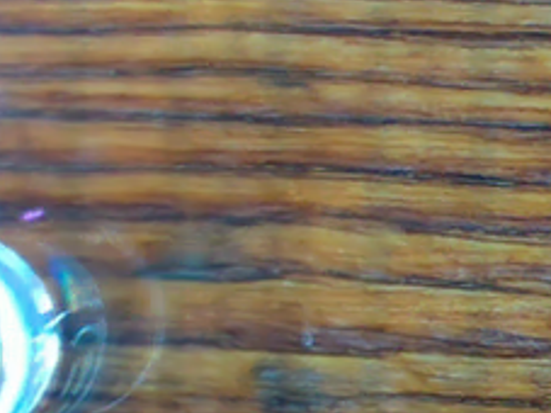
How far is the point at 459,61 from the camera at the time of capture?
0.420m

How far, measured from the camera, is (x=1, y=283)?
1.390 ft

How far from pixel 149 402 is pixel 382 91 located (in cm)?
15.2

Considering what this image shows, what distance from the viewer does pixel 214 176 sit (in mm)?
438

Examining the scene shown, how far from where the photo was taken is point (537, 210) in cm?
41.1

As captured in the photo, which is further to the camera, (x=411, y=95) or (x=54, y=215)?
(x=54, y=215)

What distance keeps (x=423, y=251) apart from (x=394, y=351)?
0.040m

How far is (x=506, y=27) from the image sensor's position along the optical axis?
0.418 meters

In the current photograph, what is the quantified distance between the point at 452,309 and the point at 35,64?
0.190 meters

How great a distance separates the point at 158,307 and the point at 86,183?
56 mm

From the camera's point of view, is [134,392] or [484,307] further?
[134,392]

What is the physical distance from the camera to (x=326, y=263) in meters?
0.428

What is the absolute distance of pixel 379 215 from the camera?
42.4 cm

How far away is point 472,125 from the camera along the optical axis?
418mm

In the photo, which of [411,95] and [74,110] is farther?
[74,110]

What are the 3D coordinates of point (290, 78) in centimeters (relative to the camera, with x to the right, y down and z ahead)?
(0.6, -5.0, 43.4)

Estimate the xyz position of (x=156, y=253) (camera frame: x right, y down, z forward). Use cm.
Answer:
(-4.6, 1.9, 44.2)

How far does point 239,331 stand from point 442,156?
0.105m

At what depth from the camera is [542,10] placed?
415 mm

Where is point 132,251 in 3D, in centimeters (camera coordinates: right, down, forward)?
(-5.5, 1.8, 44.4)

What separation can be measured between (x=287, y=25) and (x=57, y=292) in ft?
0.454
